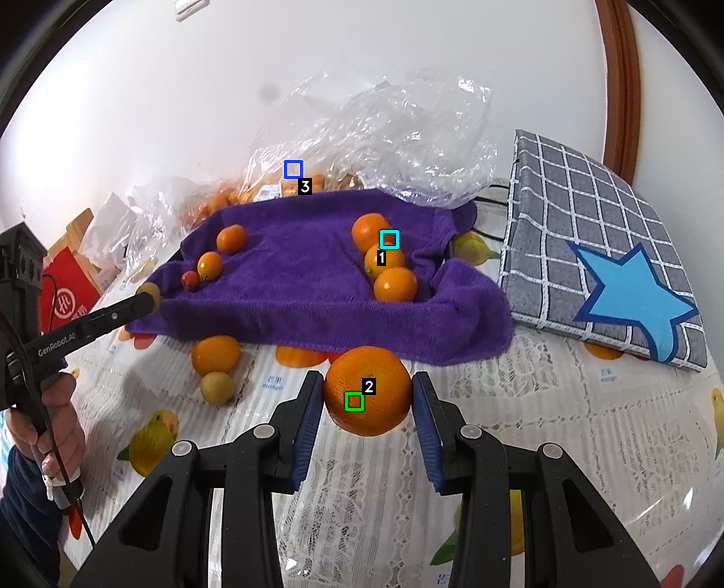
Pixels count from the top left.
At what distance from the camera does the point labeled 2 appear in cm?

10.4 centimetres

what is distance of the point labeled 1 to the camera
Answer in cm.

25.1 centimetres

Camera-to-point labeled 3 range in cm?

41.1 centimetres

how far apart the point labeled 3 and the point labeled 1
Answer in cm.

27.1 centimetres

